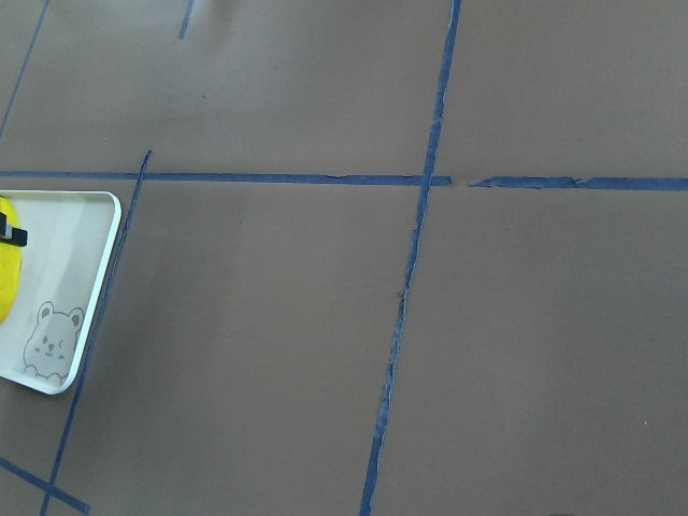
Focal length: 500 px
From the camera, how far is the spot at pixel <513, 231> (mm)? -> The camera is 417mm from the spot at pixel <513, 231>.
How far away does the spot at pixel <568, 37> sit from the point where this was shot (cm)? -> Roughly 43.8cm from the viewpoint.
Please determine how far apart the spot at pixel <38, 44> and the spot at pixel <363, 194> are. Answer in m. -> About 0.766m, straight-line.
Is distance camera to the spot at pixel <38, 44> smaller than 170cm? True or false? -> True.
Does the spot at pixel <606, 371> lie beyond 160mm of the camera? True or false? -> True.
